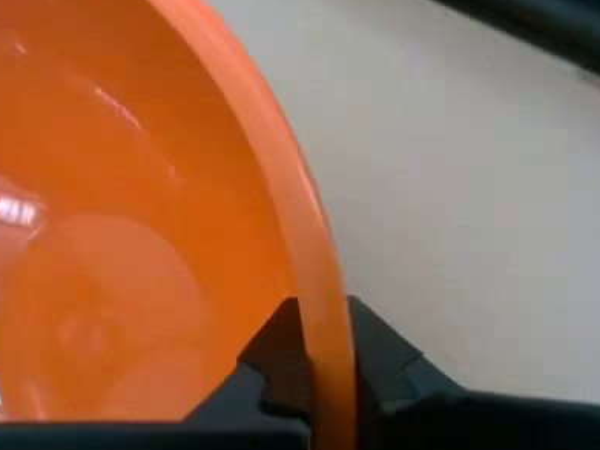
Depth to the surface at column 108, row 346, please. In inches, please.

5.5 in

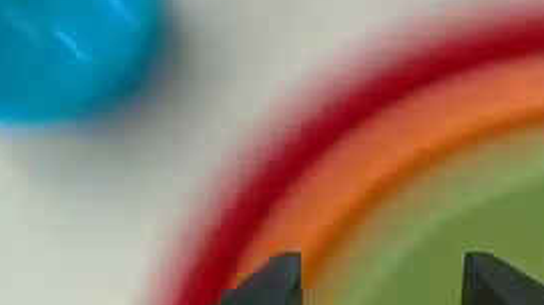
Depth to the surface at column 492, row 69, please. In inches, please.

9.4 in

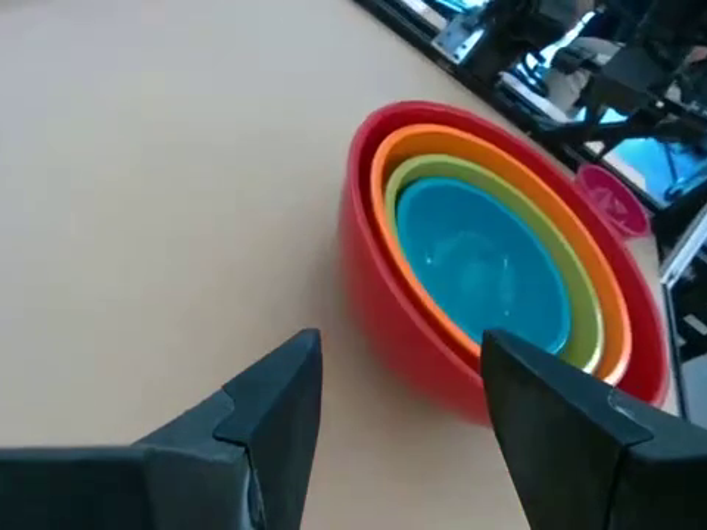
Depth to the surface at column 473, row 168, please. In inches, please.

15.0 in

